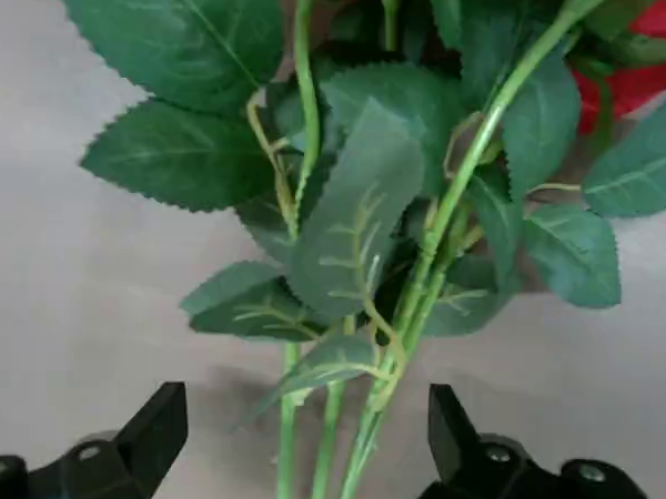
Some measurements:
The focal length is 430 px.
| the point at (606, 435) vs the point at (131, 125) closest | the point at (131, 125) |
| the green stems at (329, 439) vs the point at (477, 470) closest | the point at (477, 470) |
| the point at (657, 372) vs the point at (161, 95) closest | the point at (161, 95) |
